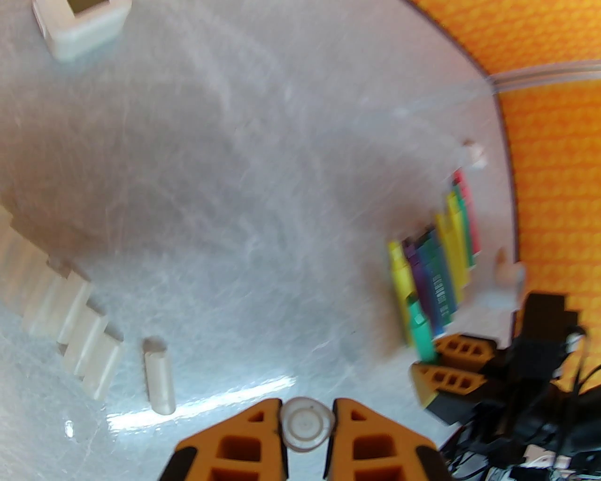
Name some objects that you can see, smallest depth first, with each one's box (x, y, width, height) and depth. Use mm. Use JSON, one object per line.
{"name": "yellow highlighter", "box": [388, 241, 28, 104], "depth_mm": 276}
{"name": "purple marker", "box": [402, 238, 32, 86], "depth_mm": 292}
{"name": "blue marker", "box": [416, 245, 28, 91], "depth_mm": 315}
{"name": "yellow highlighter", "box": [447, 193, 22, 79], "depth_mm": 344}
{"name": "yellow highlighter", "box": [435, 213, 34, 91], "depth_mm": 350}
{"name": "red marker", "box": [453, 168, 28, 87], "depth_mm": 364}

